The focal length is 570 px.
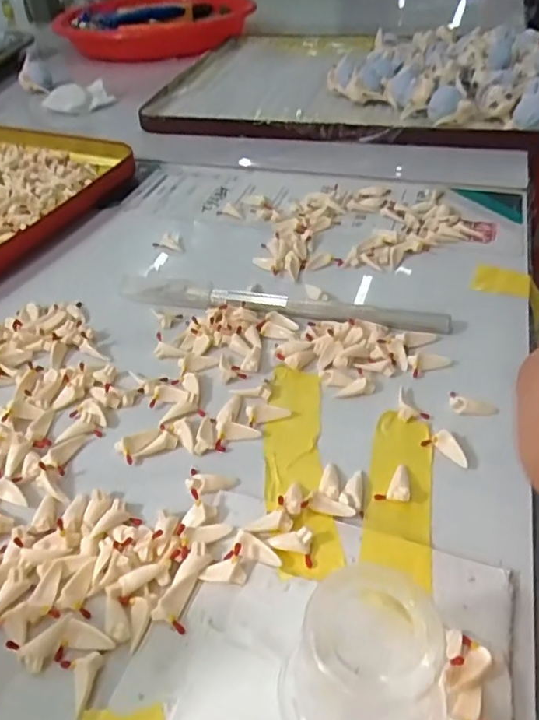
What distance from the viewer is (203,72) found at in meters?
0.52

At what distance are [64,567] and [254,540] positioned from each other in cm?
5.6

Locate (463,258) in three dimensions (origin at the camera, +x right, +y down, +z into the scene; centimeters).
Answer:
(9.6, -5.0, 28.7)

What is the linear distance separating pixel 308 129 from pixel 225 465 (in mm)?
288

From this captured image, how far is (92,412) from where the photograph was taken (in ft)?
0.70

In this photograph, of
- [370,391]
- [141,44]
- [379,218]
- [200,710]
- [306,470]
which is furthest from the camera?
[141,44]

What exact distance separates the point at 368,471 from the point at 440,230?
160mm

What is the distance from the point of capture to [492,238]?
0.986 ft

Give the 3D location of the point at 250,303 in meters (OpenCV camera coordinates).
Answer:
(-0.008, -0.025, 0.259)

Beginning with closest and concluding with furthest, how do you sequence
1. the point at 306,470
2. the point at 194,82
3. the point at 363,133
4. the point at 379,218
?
the point at 306,470 < the point at 379,218 < the point at 363,133 < the point at 194,82

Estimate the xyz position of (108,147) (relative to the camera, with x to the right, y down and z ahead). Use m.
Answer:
(-0.110, -0.145, 0.391)

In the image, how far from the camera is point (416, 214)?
0.32m

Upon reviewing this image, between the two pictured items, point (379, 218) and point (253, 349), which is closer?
point (253, 349)

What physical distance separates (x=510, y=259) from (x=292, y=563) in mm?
197

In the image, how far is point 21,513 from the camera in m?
0.19

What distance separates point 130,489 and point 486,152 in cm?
32.2

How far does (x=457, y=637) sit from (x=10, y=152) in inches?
16.26

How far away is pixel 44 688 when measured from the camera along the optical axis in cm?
14.5

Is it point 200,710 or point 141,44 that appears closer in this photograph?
point 200,710

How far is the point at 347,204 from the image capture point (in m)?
0.33

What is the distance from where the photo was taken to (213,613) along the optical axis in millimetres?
155

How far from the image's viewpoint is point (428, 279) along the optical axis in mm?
276
